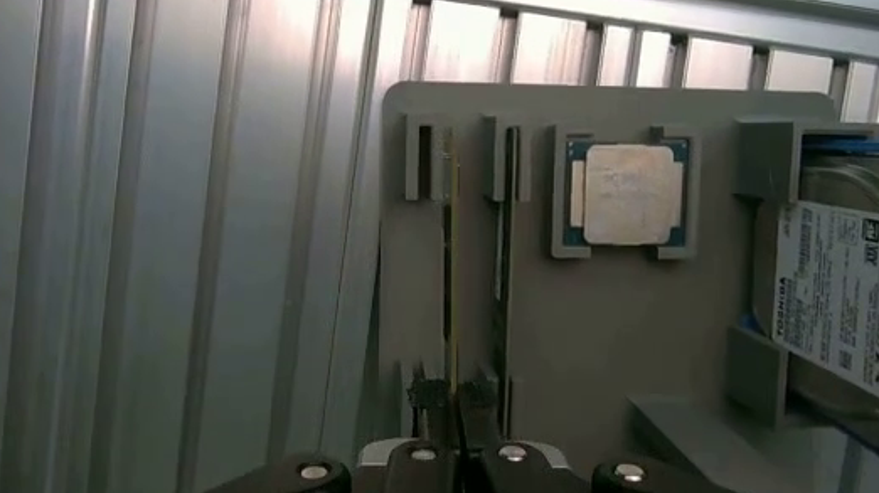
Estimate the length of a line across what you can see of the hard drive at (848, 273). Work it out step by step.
True size ≈ 10.2 cm
Edges: (848, 152), (848, 429)
Size in the image = 429 - 152 = 277 px
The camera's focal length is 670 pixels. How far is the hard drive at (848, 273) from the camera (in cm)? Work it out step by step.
Depth = focal length · true size / size in the image = 670 · 10.2 / 277 = 24.7 cm
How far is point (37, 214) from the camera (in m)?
0.293
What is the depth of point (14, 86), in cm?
28.9
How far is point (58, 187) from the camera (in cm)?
29.3
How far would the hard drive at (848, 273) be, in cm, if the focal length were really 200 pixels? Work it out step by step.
Depth = focal length · true size / size in the image = 200 · 10.2 / 277 = 7.4 cm
